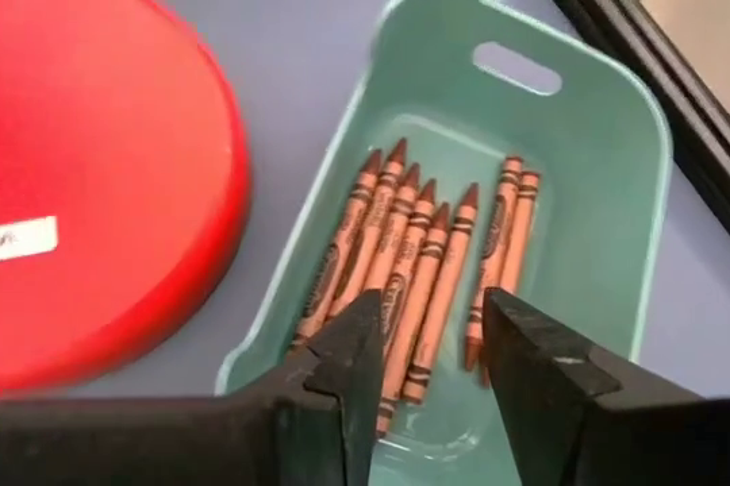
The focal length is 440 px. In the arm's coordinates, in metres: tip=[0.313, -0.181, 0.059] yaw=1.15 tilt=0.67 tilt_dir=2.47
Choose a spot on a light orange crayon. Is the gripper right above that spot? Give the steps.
Light orange crayon: at (354, 272)
Where the gripper would land: (392, 336)
Offset right in the picture: about -0.014 m
Offset up in the picture: about 0.023 m
Picture right, in the arm's axes = (cos(yaw), sin(yaw)) = (cos(1.15), sin(1.15)) = (0.408, 0.913)
Picture up, in the arm's axes = (-sin(yaw), cos(yaw)) = (-0.913, 0.408)
Move = offset right * picture right + offset up * picture up = -0.014 * (0.408, 0.913) + 0.023 * (-0.913, 0.408) = (-0.027, -0.003) m
Target = tip + move = (0.313, -0.181) + (-0.027, -0.003) = (0.286, -0.184) m
Length of the move = sqrt((-0.027)^2 + (-0.003)^2) = 0.027 m
Lined up (within 0.02 m)? 0.027 >= 0.02, so no
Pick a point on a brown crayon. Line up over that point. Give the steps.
Brown crayon: at (421, 369)
Where the gripper would land: (392, 336)
Offset right in the picture: about 0.012 m
Offset up in the picture: about -0.011 m
Picture right, in the arm's axes = (cos(yaw), sin(yaw)) = (cos(1.15), sin(1.15)) = (0.408, 0.913)
Picture up, in the arm's axes = (-sin(yaw), cos(yaw)) = (-0.913, 0.408)
Move = offset right * picture right + offset up * picture up = 0.012 * (0.408, 0.913) + (-0.011) * (-0.913, 0.408) = (0.015, 0.006) m
Target = tip + move = (0.313, -0.181) + (0.015, 0.006) = (0.328, -0.175) m
Length of the move = sqrt(0.015^2 + 0.006^2) = 0.016 m
Already lined up (within 0.02 m)? 0.016 < 0.02, so yes
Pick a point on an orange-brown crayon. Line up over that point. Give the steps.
Orange-brown crayon: at (510, 174)
Where the gripper would land: (392, 336)
Offset right in the picture: about 0.051 m
Offset up in the picture: about 0.068 m
Picture right, in the arm's axes = (cos(yaw), sin(yaw)) = (cos(1.15), sin(1.15)) = (0.408, 0.913)
Picture up, in the arm's axes = (-sin(yaw), cos(yaw)) = (-0.913, 0.408)
Move = offset right * picture right + offset up * picture up = 0.051 * (0.408, 0.913) + 0.068 * (-0.913, 0.408) = (-0.041, 0.074) m
Target = tip + move = (0.313, -0.181) + (-0.041, 0.074) = (0.272, -0.107) m
Length of the move = sqrt((-0.041)^2 + 0.074^2) = 0.085 m
Already lined up (within 0.02 m)? 0.085 >= 0.02, so no
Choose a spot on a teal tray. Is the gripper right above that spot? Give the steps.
Teal tray: at (586, 132)
Where the gripper would land: (392, 336)
Offset right in the picture: about 0.069 m
Offset up in the picture: about 0.075 m
Picture right, in the arm's axes = (cos(yaw), sin(yaw)) = (cos(1.15), sin(1.15)) = (0.408, 0.913)
Picture up, in the arm's axes = (-sin(yaw), cos(yaw)) = (-0.913, 0.408)
Move = offset right * picture right + offset up * picture up = 0.069 * (0.408, 0.913) + 0.075 * (-0.913, 0.408) = (-0.040, 0.094) m
Target = tip + move = (0.313, -0.181) + (-0.040, 0.094) = (0.273, -0.087) m
Length of the move = sqrt((-0.040)^2 + 0.094^2) = 0.102 m
Lined up (within 0.02 m)? 0.102 >= 0.02, so no
